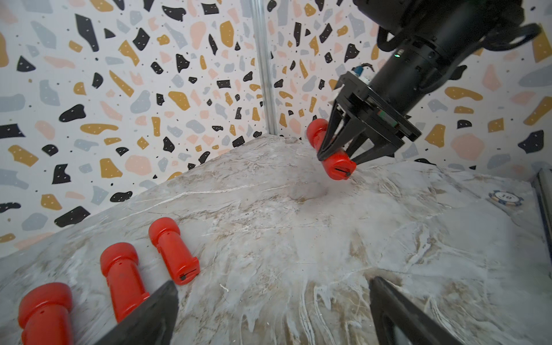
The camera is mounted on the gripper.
**How far back from the lens is the flashlight seen at (x=340, y=169)?**
~26.3 cm

**I want to know how far the spot at pixel (x=145, y=295) is from the camera.**
~24.3 cm

**Can you tell how far the spot at pixel (x=281, y=159) is from the camera?**
~57.6 cm

**Estimate the distance between the camera and the table seen at (x=268, y=209).**
~39.3 cm

**How much farther into the scene does the spot at pixel (x=92, y=172) lie than the spot at pixel (x=352, y=331)?**
~25.7 cm

**How far away does the spot at pixel (x=438, y=328) sit from the point where this was shot?**
~6.4 cm

